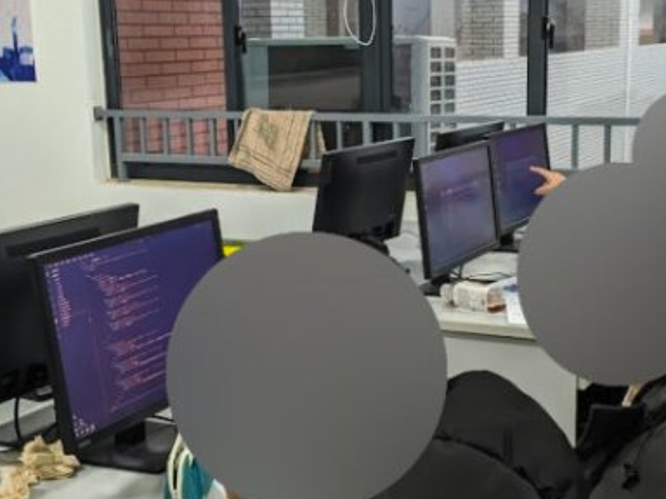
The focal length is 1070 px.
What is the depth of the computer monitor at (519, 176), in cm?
359.8
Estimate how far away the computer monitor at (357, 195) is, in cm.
313.3
